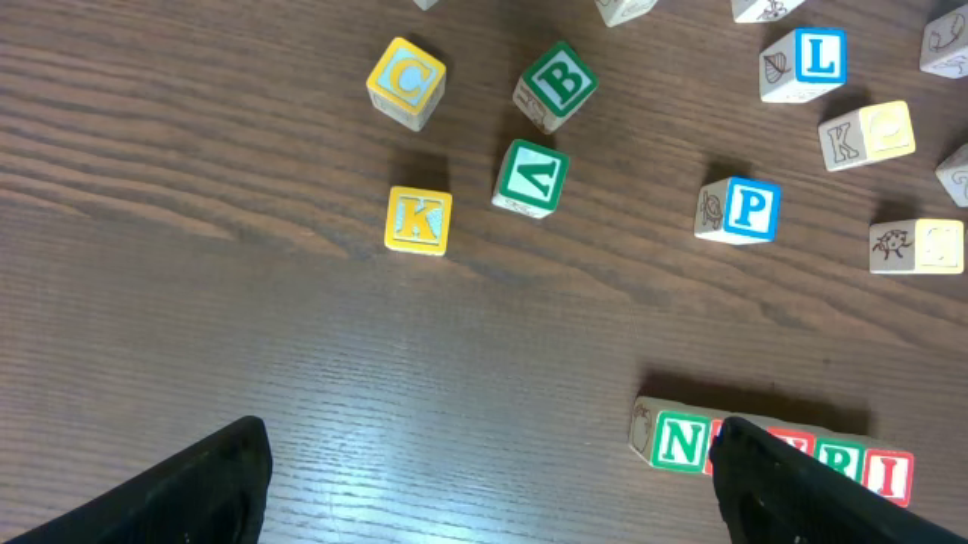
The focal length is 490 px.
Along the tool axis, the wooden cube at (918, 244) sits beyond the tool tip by 17.9 cm.
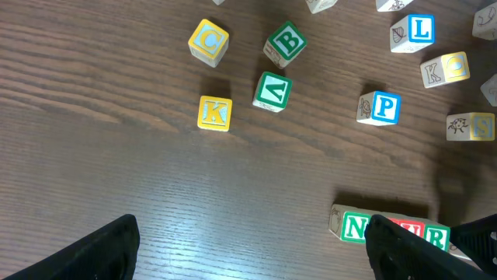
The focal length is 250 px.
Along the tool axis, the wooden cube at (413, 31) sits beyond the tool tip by 21.6 cm.
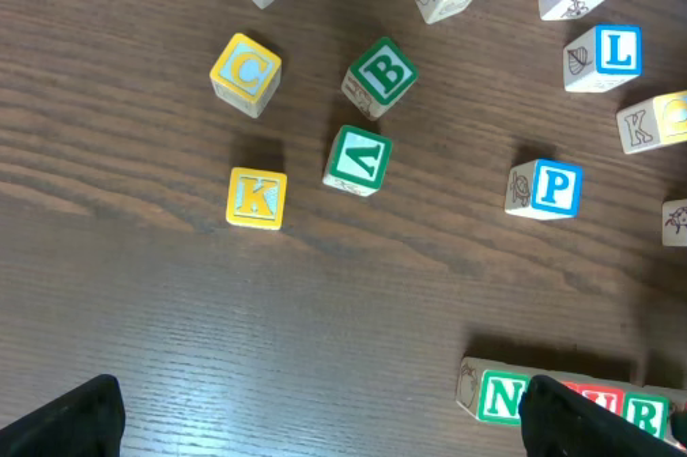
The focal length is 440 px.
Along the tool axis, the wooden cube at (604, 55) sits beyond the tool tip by 21.6 cm.
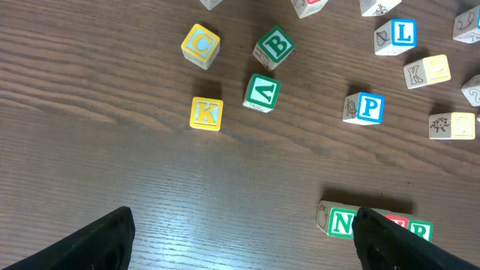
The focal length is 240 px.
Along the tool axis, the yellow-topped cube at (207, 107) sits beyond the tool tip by 15.8 cm.
